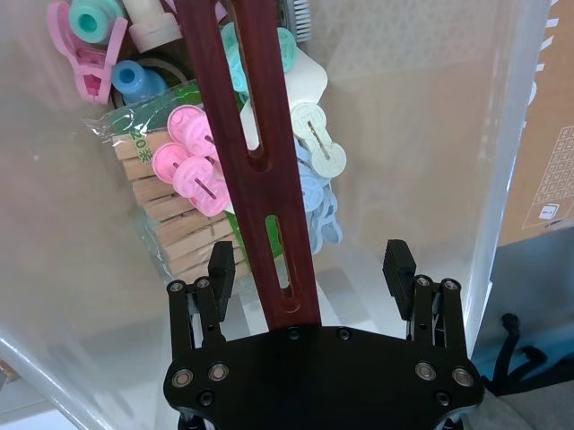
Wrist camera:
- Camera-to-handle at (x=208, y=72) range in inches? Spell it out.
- three inches
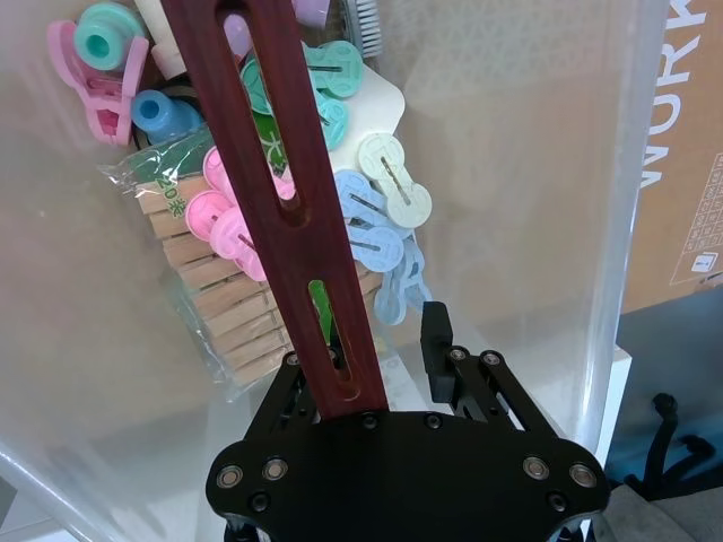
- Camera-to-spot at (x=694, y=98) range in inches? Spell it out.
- twelve inches
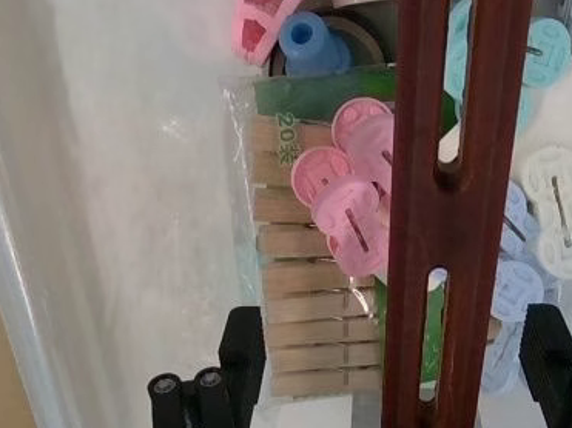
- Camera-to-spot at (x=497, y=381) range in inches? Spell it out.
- eleven inches
